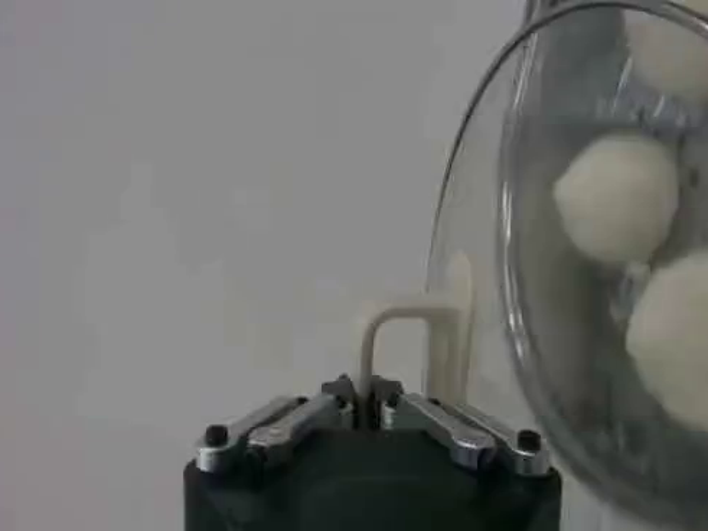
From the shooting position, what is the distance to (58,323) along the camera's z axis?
53.1 centimetres

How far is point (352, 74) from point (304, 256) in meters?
0.205

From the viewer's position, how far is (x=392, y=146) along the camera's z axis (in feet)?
1.729

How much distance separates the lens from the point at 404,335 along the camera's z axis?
538mm

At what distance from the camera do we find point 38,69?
0.509m

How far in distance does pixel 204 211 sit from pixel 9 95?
247 millimetres

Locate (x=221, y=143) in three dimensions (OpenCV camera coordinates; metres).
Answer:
(-0.146, -0.133, 0.518)

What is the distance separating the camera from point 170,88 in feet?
1.683

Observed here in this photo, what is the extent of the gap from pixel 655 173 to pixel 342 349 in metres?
0.356

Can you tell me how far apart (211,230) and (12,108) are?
25.5 centimetres

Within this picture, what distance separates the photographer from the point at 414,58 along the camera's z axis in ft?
1.713

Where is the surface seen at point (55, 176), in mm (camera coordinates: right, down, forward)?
(-333, -99, 519)

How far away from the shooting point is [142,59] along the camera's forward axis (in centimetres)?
51.0

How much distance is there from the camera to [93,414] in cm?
54.1

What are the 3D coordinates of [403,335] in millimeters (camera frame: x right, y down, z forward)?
(55, 79, 538)

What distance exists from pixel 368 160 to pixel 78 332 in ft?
1.255

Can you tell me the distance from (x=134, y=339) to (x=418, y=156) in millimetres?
382

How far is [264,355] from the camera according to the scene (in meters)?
0.540
